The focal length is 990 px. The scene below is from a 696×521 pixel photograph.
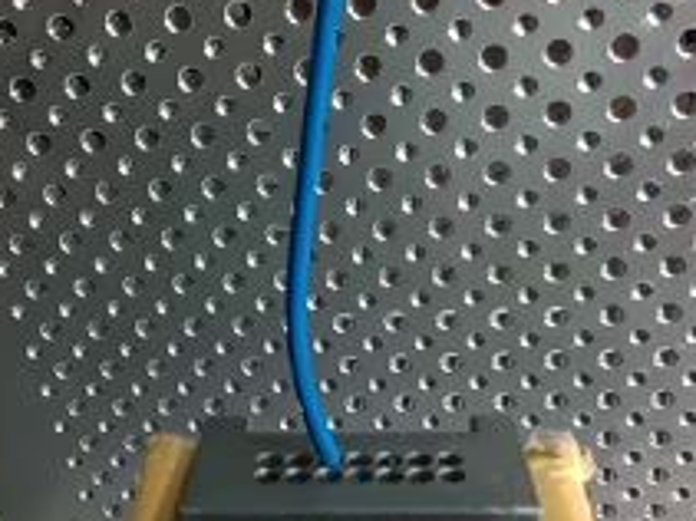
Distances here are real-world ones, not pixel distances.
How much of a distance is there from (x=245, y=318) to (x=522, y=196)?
0.387 ft

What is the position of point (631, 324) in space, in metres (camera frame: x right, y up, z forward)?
(0.104, -0.024, 0.362)

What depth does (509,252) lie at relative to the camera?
0.35 meters

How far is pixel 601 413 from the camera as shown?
38.6 centimetres

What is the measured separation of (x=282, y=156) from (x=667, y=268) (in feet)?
0.46

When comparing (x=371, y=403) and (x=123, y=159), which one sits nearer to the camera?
(x=123, y=159)

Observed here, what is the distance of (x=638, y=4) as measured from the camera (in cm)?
30.1

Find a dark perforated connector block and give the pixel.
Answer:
[348, 486]

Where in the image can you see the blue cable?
(308, 202)

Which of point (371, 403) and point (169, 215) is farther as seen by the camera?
point (371, 403)

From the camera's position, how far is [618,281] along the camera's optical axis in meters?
0.35

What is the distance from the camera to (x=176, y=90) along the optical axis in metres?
0.33

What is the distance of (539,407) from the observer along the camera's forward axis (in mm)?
388

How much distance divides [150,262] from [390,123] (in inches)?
4.31

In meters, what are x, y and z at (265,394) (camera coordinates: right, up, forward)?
(-0.034, -0.054, 0.401)

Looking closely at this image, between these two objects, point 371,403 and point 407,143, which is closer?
point 407,143

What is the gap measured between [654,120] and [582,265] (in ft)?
0.19

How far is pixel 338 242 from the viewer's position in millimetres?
358

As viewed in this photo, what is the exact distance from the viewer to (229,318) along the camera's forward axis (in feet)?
1.26
